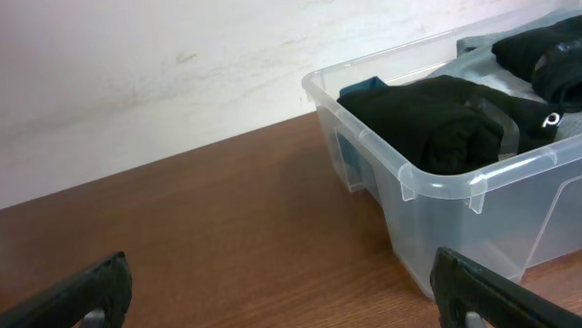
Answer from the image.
To be level with the container at (x=503, y=212), the gripper must still advance 0.090 m.
The container at (x=503, y=212) lies to the gripper's right.
